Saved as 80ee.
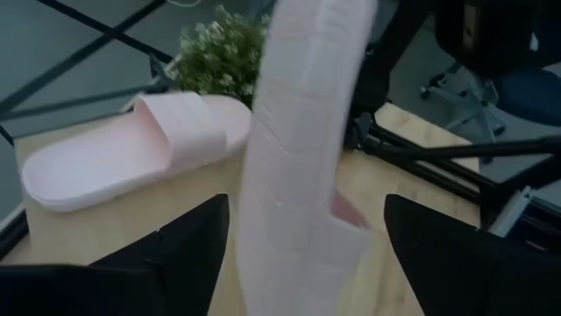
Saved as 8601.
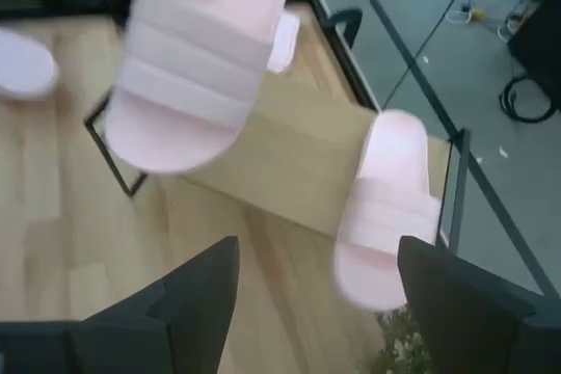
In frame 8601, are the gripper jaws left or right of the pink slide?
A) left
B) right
A)
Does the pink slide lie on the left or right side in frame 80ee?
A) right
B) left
B)
